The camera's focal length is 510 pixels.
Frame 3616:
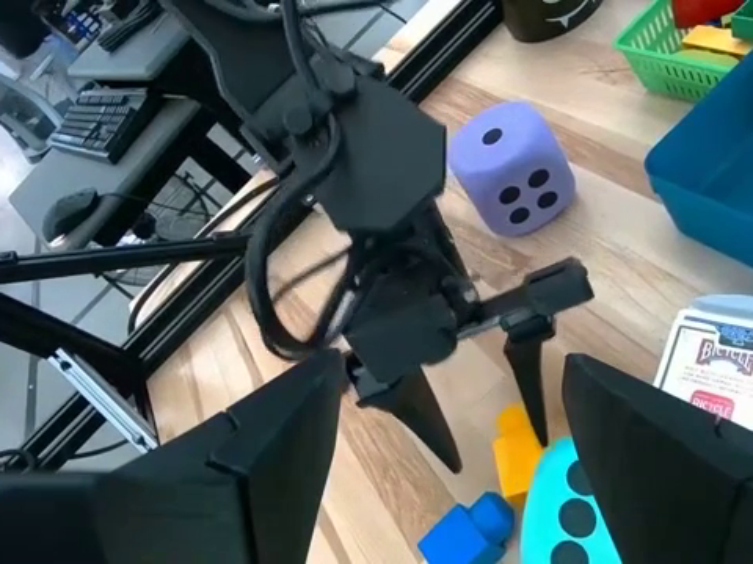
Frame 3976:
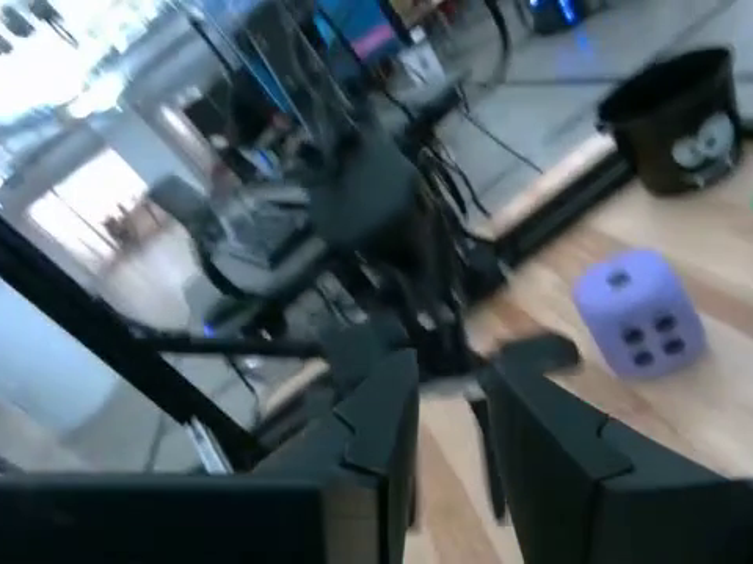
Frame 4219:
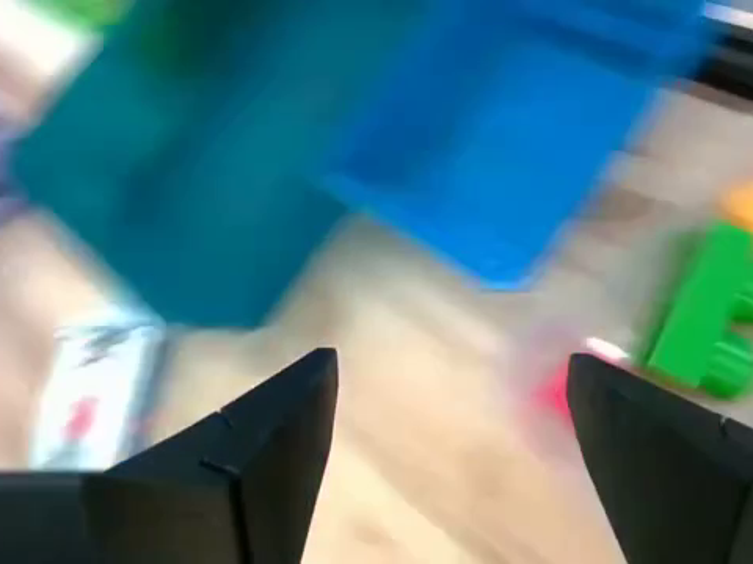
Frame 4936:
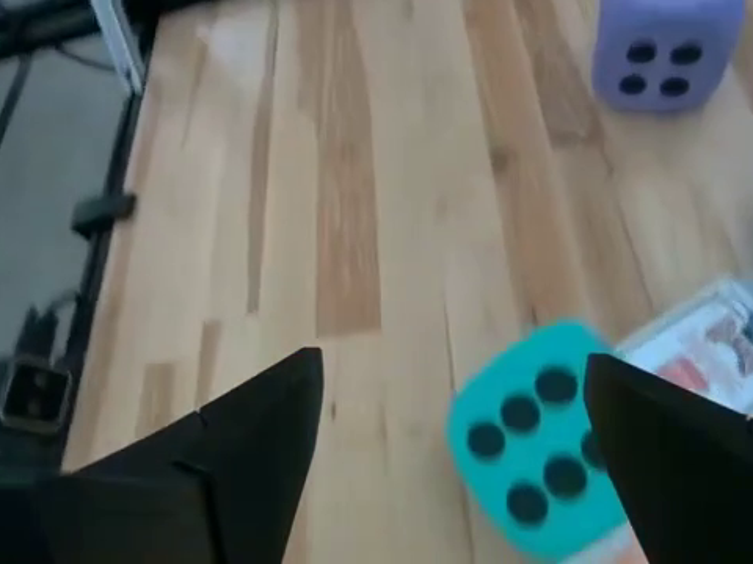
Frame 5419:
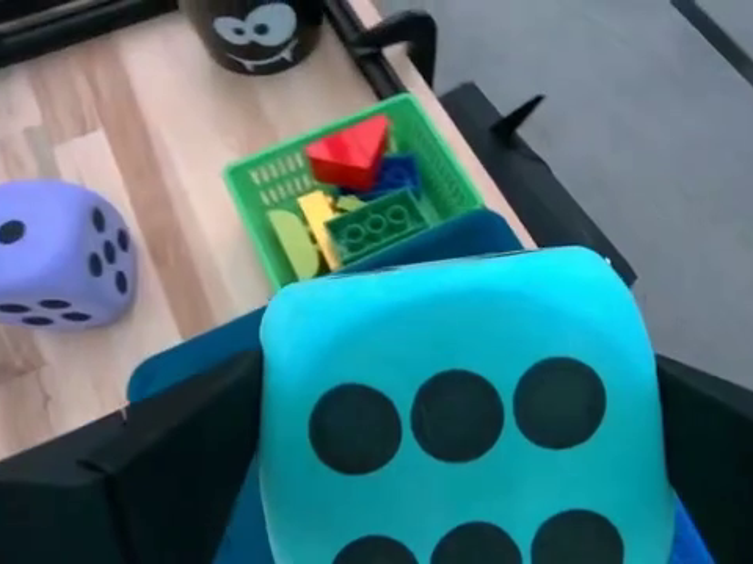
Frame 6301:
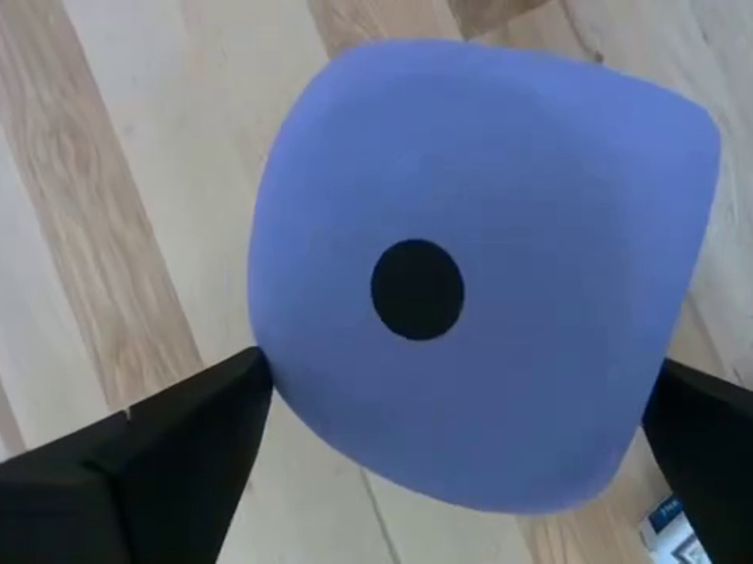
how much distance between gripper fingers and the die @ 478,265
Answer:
0.033 m
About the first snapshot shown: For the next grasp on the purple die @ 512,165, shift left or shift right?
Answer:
right
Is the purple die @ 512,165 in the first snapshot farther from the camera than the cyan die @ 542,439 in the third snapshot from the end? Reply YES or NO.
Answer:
YES
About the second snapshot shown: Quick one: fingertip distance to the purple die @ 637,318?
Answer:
0.333 m
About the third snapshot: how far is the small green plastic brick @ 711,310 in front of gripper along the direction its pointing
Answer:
0.076 m
